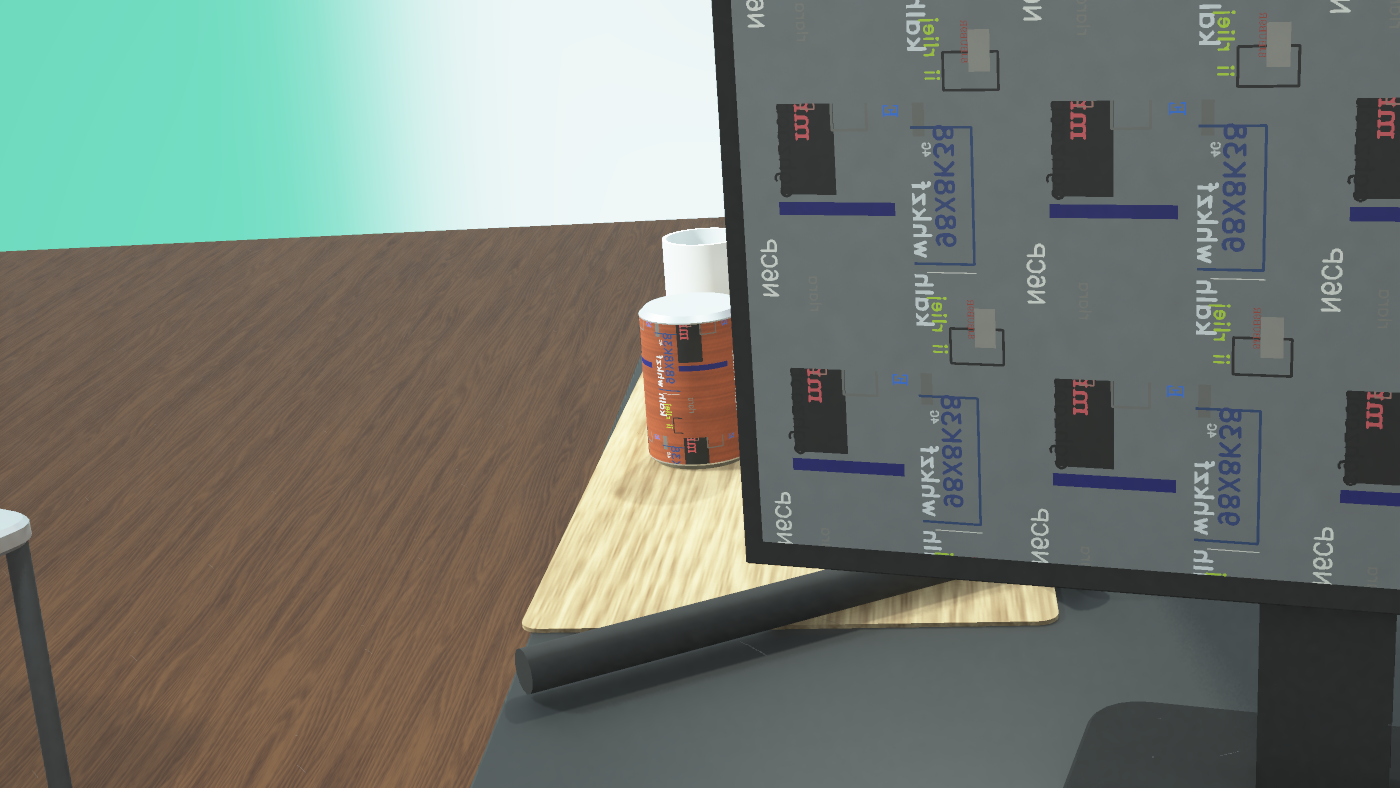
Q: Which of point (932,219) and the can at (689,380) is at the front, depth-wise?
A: point (932,219)
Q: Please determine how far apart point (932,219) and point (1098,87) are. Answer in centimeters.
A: about 9 centimetres
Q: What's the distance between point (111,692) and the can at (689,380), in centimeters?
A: about 186 centimetres
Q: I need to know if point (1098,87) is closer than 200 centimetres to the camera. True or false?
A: true
